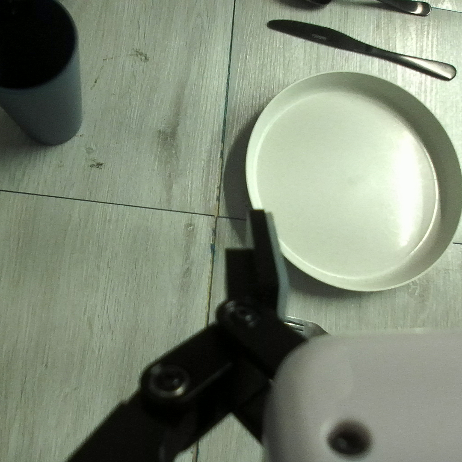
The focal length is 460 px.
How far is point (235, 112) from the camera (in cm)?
52.6
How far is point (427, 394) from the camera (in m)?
0.07
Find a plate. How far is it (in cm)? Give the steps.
Pixel: (353, 169)
Endpoints: (294, 83), (418, 276)
Apparent span = √((418 - 294)² + (276 - 83)²) = 229 px
Physical span ≈ 25.1 cm
Depth = focal length × physical span / apparent span = 460 × 25.1 / 229 = 50.4 cm
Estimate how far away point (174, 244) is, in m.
0.48
